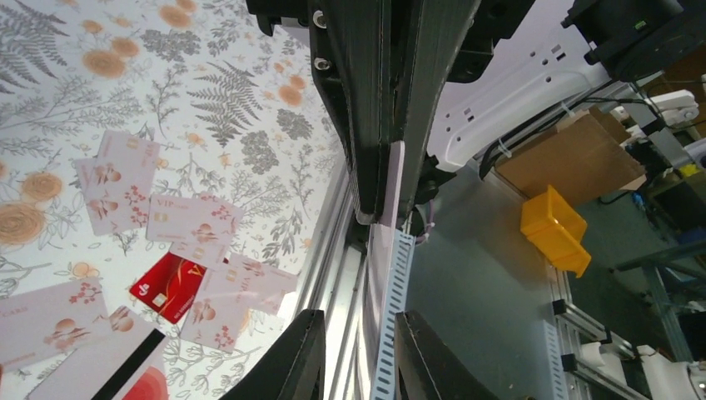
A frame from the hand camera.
Would tapping the pale pinkish-white credit card at [116, 192] from the right move it closer to the middle of the image?
A) no
B) yes
A
Which half of the photo could be discarded by mistake without losing the pale pinkish-white credit card at [116, 192], left or right?
A) right
B) left
A
In the camera image, which way should you move to go from the red card at [165, 289] toward the pale VIP card at [52, 317], right or left?
A) right
B) left
B
Suppose the image is mirrored top-to-bottom; is the pale VIP card at [52, 317] then positioned lower in it than the pale pinkish-white credit card at [116, 192]?
A) yes
B) no
B
Claim one: the red card at [165, 289] sits left of the pale VIP card at [52, 317]. Claim two: the red card at [165, 289] sits right of the pale VIP card at [52, 317]. Which claim is true, the second claim or the first claim?
A) the first claim
B) the second claim
B
